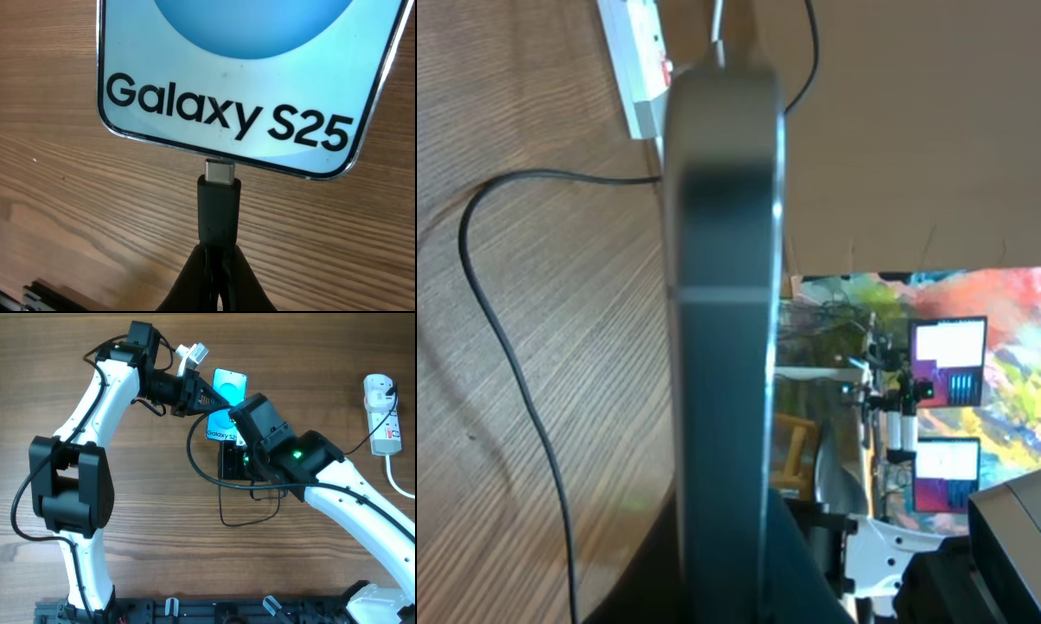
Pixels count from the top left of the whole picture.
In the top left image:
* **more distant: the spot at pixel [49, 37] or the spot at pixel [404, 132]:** the spot at pixel [49, 37]
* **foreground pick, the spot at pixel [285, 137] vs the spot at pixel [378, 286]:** the spot at pixel [285, 137]
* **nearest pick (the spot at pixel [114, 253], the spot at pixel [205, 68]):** the spot at pixel [205, 68]
